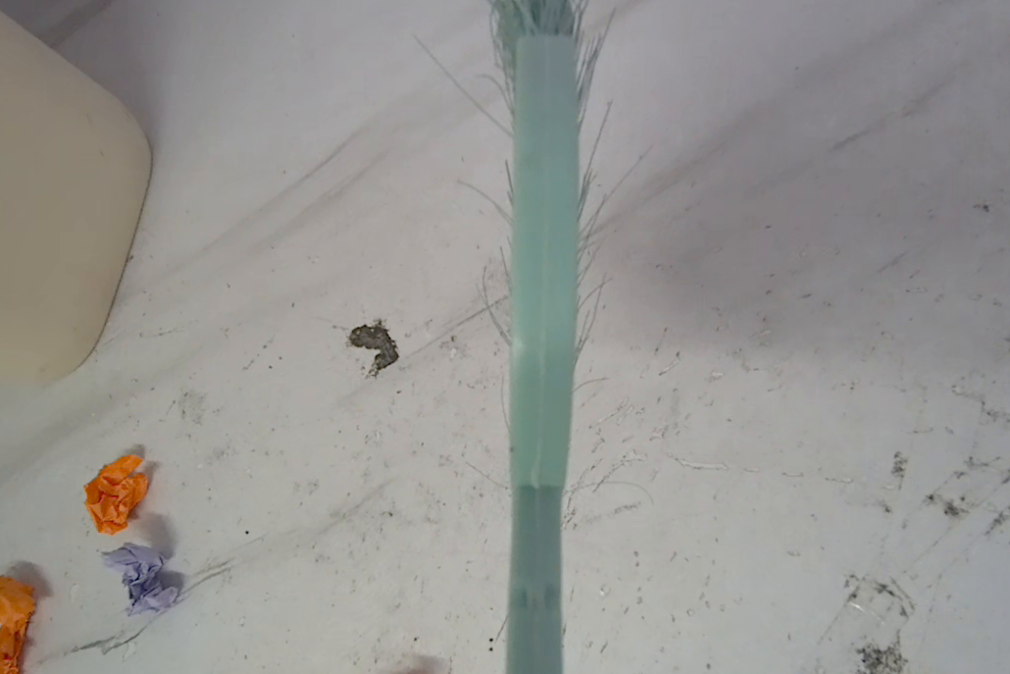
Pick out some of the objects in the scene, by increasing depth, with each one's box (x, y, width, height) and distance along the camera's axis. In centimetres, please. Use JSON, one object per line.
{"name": "purple crumpled paper", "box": [102, 544, 77, 71], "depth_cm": 34.4}
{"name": "orange crumpled paper", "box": [84, 455, 65, 80], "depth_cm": 36.7}

